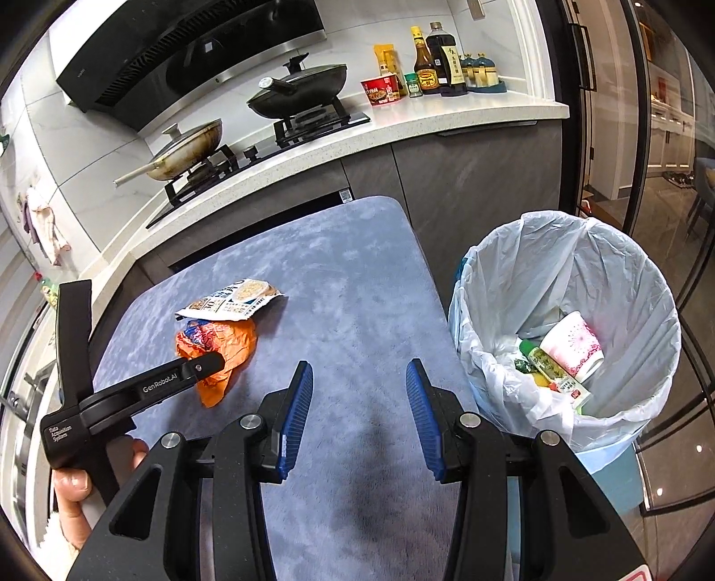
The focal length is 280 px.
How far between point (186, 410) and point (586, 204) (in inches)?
44.20

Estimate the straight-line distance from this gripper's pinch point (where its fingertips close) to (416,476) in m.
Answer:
0.085

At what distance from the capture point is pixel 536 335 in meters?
0.377

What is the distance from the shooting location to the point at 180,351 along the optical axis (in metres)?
0.240

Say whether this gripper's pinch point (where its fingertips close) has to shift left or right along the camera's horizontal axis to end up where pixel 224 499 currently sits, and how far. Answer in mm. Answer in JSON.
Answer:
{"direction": "left", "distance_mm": 32}

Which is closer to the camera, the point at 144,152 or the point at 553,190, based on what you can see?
the point at 553,190

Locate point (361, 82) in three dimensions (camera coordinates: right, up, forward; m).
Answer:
(0.009, 0.737, 0.721)

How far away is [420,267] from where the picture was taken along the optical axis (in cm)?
27.8

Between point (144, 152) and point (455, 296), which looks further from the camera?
point (144, 152)

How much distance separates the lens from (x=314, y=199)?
622 millimetres

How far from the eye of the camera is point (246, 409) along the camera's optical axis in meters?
0.220

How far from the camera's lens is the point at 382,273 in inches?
11.29

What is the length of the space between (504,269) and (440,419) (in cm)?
26.6

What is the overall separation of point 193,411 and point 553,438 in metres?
0.299

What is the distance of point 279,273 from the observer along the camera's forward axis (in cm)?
34.7

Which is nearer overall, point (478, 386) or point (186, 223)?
point (478, 386)

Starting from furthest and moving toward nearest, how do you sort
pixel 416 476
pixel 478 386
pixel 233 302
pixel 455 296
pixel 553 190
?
pixel 553 190, pixel 233 302, pixel 455 296, pixel 478 386, pixel 416 476

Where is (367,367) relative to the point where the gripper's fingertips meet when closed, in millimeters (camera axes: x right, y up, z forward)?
(5, -16, 87)

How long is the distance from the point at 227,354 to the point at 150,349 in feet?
0.738

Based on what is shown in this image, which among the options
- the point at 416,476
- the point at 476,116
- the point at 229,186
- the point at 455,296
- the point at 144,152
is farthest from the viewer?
the point at 144,152

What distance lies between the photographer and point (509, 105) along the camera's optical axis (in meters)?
0.470

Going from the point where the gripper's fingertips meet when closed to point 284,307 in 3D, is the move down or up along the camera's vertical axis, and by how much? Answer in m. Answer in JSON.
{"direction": "up", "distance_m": 0.029}

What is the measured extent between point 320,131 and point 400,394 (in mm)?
683

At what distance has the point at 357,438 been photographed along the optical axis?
0.582 ft

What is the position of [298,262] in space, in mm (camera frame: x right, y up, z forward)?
(-78, 49, 350)

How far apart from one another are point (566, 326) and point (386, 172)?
19.35 inches

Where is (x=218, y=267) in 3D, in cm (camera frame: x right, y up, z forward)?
(-23.9, 5.6, 42.6)
